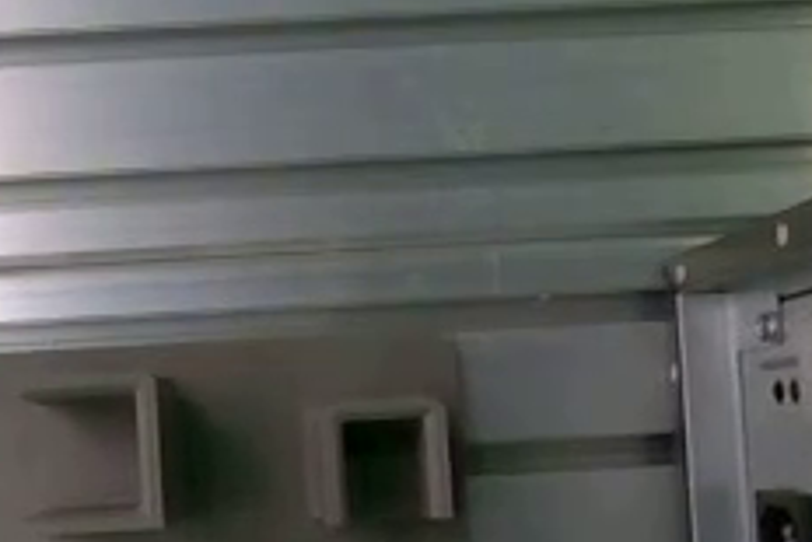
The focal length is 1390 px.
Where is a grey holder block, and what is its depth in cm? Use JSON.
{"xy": [379, 466], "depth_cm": 36.1}
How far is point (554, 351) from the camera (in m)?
0.380
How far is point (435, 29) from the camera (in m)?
0.383
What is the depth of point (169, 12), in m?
0.382
